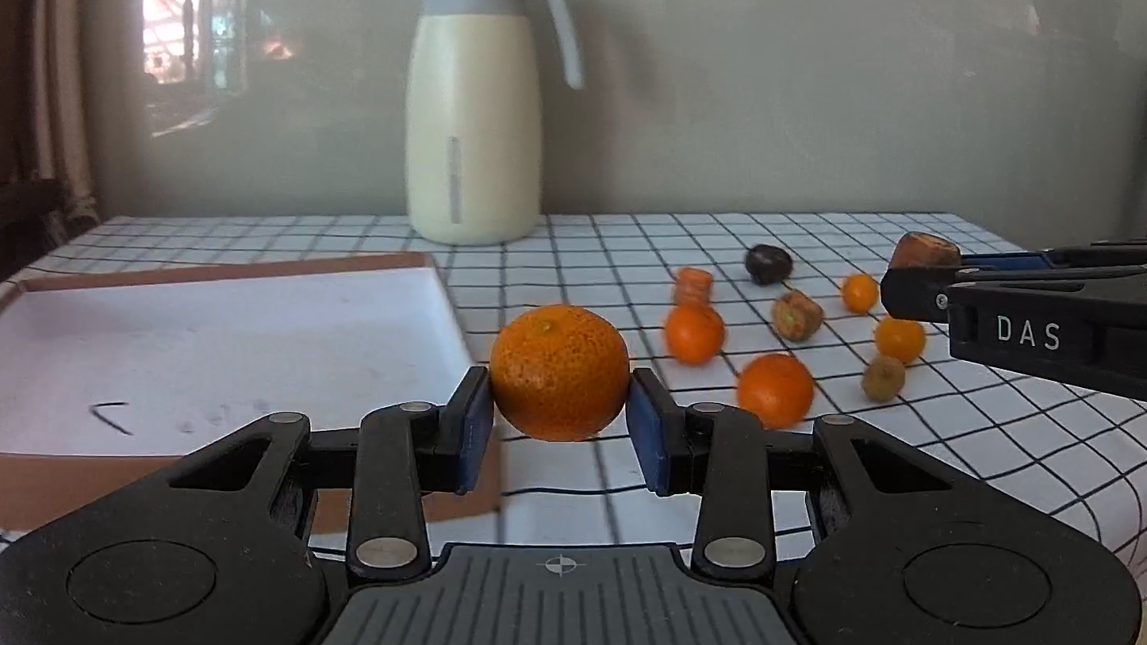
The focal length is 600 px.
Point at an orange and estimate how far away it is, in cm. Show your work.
Pixel: (559, 362)
Opposite edges: (490, 372), (629, 372)
Size in pixels = 629 − 490 = 139 px
Real size ≈ 3.4 cm
Distance from the camera = focal length × real size ÷ size in pixels = 600 × 3.4 ÷ 139 = 14.7 cm
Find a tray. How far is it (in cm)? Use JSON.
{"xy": [83, 383], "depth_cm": 27.7}
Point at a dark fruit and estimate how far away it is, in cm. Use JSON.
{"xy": [770, 265], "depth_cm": 47.3}
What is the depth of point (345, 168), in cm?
67.5
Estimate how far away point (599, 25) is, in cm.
65.1
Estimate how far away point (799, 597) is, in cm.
5.1
